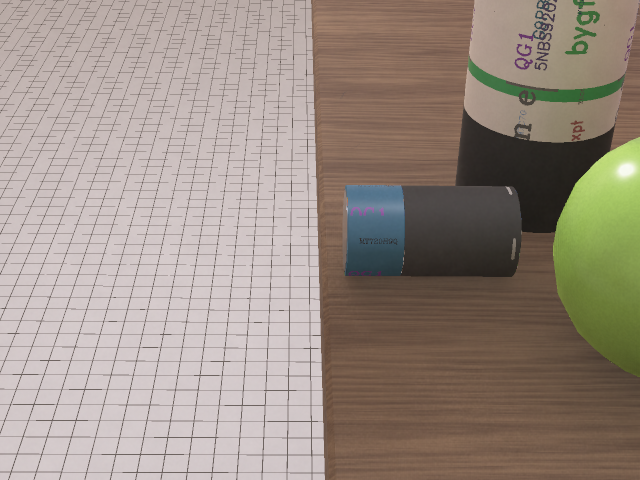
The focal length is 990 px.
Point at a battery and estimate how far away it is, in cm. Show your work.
Position in the image: (431, 231)
Edges: (343, 230), (521, 231)
Apparent size = √((521 − 343)² + (231 − 230)²) = 178 px
Actual size ≈ 6.2 cm
Distance from the camera = focal length × actual size / apparent size = 990 × 6.2 / 178 = 34.5 cm
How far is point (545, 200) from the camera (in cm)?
38.4
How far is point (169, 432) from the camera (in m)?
1.581
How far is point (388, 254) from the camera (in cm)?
34.5
